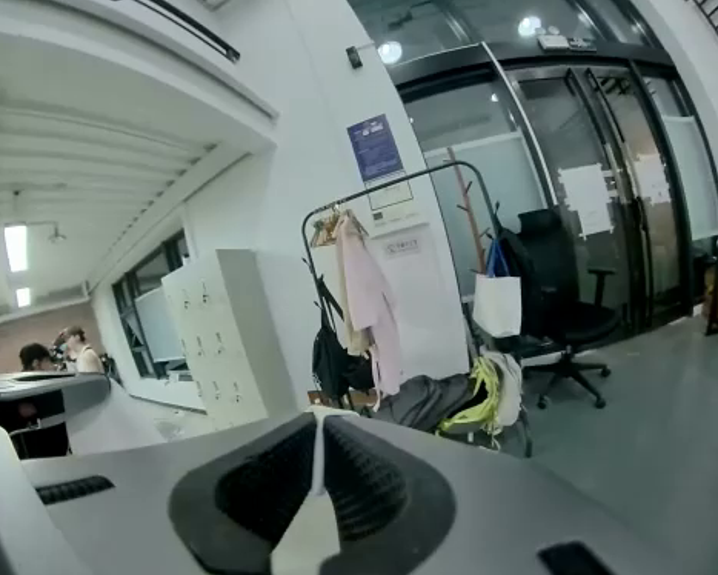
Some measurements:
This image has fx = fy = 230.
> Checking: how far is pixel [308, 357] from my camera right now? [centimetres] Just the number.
197.2
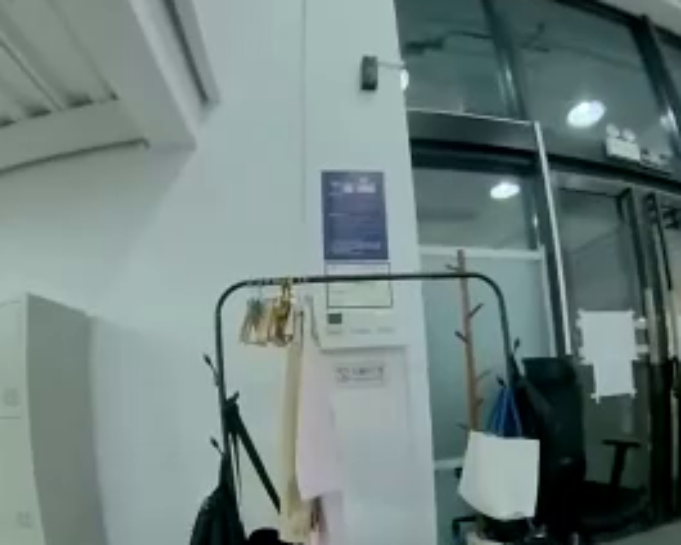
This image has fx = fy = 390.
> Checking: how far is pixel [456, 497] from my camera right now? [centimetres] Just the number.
189.9
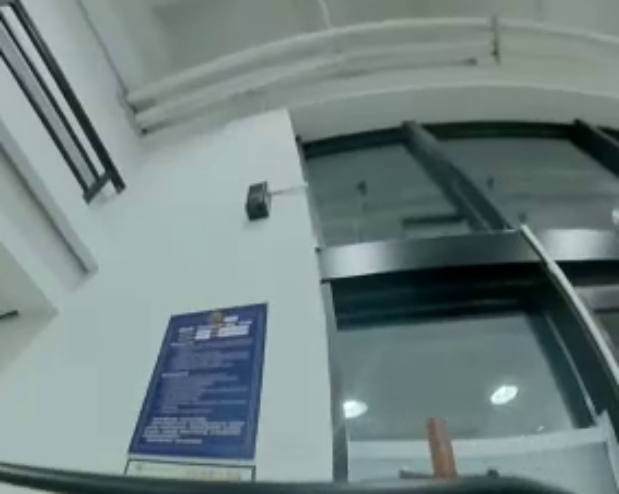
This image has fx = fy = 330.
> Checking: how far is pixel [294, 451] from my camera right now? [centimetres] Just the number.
56.0
